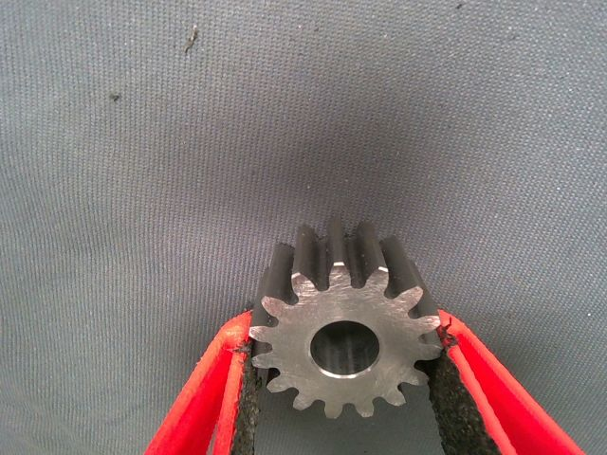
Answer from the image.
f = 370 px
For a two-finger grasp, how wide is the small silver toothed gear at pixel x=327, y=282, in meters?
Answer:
~0.038 m
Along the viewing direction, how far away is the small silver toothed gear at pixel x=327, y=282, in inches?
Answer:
~2.9 in
